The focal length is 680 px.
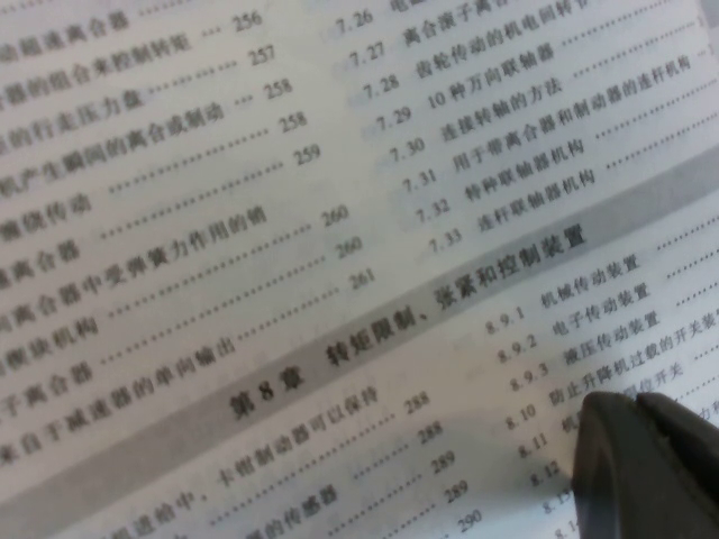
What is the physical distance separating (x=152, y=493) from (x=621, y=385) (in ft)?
0.296

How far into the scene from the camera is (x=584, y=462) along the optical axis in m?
0.109

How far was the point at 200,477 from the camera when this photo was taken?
0.361 feet

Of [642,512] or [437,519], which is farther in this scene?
[437,519]

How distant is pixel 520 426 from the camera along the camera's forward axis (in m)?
0.129

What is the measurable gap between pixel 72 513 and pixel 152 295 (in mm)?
35

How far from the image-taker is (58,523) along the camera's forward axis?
105 mm

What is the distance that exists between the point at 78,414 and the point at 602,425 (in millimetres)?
79

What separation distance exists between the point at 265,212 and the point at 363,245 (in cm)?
1.8

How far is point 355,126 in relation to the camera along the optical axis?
4.72 inches

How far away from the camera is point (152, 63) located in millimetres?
110

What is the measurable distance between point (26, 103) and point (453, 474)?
9.4 centimetres

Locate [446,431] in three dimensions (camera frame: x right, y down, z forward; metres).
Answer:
(0.016, 0.028, 0.124)

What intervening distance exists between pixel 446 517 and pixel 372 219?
0.183 feet

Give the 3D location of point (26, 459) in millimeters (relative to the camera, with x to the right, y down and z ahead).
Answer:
(-50, 28, 103)

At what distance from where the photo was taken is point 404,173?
0.402 feet

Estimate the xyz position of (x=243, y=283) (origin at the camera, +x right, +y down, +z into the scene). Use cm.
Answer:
(-1.9, 0.1, 11.3)

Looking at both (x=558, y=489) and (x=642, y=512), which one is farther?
(x=558, y=489)

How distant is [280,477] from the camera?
4.49 inches

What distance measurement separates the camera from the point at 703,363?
0.467ft
